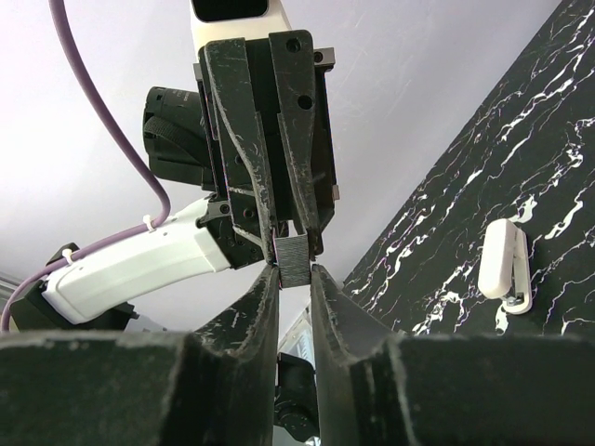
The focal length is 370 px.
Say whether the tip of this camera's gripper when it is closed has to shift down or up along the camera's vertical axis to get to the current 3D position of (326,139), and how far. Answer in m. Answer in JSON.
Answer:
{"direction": "up", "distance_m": 0.068}

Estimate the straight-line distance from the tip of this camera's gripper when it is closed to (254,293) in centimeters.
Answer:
4.2

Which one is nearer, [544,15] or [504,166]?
[504,166]

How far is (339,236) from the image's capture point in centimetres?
75.1

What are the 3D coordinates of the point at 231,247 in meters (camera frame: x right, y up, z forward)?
(-0.061, -0.018, 0.318)

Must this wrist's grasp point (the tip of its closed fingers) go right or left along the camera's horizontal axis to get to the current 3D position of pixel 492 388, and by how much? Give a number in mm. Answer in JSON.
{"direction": "right", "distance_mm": 18}

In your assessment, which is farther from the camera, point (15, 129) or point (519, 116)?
point (15, 129)

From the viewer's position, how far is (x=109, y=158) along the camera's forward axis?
63.9 cm

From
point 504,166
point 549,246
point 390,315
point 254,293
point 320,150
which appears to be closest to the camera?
point 254,293

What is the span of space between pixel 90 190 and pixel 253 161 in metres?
0.619

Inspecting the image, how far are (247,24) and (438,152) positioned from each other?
0.545 metres

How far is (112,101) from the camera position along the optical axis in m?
0.600

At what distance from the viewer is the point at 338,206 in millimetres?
724

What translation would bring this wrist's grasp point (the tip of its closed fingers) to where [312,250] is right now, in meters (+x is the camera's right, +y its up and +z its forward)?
(0.006, 0.011, -0.011)

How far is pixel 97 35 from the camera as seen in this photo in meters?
0.560

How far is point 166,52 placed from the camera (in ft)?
1.900

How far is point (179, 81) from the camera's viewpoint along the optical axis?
0.599 m

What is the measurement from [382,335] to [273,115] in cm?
14.8

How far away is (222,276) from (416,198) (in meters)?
0.419

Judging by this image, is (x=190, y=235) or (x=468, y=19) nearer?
(x=190, y=235)

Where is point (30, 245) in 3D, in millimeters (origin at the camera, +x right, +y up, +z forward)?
(-521, -36, 692)

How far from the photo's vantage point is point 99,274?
0.334 meters

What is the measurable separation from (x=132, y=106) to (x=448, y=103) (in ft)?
1.818

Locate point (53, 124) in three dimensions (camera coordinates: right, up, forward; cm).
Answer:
(-41.8, 17.4, 60.7)

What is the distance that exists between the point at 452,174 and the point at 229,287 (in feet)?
1.616

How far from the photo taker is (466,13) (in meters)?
0.601

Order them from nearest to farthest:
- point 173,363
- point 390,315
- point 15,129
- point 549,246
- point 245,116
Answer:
point 173,363
point 245,116
point 549,246
point 390,315
point 15,129
